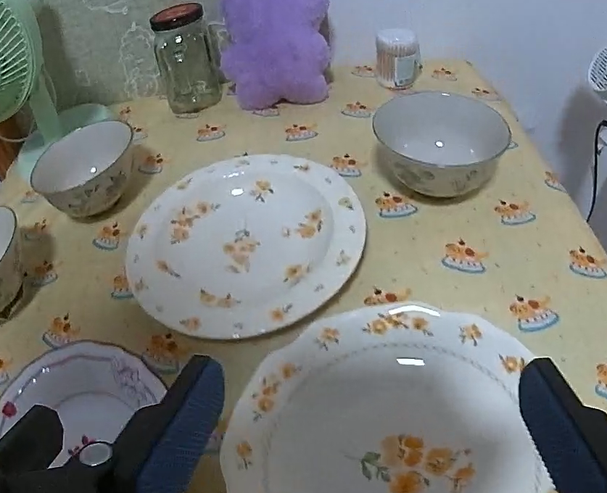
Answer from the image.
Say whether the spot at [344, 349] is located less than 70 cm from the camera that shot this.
Yes.
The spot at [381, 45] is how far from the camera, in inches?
Somewhere near 21.0 in.
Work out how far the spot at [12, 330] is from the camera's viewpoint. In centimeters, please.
Estimated at 36.4 cm.
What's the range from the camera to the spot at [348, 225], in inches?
14.0 in from the camera.
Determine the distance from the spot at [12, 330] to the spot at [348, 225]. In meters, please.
The distance is about 0.337 m.
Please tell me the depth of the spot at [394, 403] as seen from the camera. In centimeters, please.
Depth: 26.8 cm.
